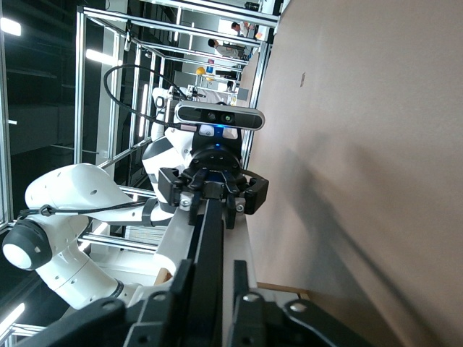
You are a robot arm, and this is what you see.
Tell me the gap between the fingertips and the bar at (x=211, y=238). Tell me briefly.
About 3.2 centimetres.

